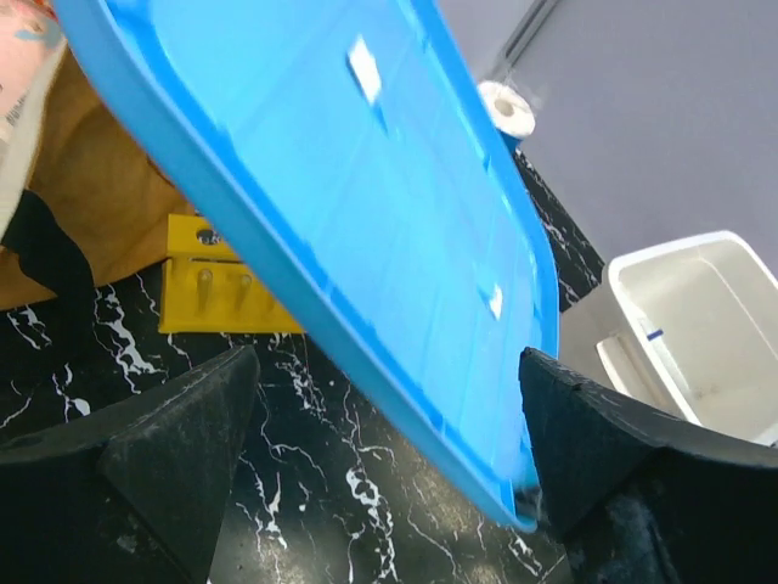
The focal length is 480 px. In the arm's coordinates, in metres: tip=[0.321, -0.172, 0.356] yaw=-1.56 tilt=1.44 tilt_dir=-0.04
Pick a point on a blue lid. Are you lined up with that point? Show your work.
Blue lid: pixel (322, 128)
Where the gripper would land, going straight down: (237, 506)
Error right in the image ~ -0.030 m, ignoring height (the point only appears right of the landing spot because of the viewpoint)
Error up in the image ~ 0.087 m
Image right, in the arm's axes = (cos(yaw), sin(yaw)) = (cos(-1.56), sin(-1.56)) = (0.011, -1.000)
Image up, in the arm's axes = (-sin(yaw), cos(yaw)) = (1.000, 0.011)
Move = error right * image right + error up * image up = -0.030 * (0.011, -1.000) + 0.087 * (1.000, 0.011) = (0.087, 0.031) m
Goal = tip + move = (0.321, -0.172) + (0.087, 0.031) = (0.408, -0.141) m
Distance to move = sqrt(0.087**2 + 0.031**2) = 0.092 m
Lined up (within 0.02 m)? 0.092 >= 0.02, so no
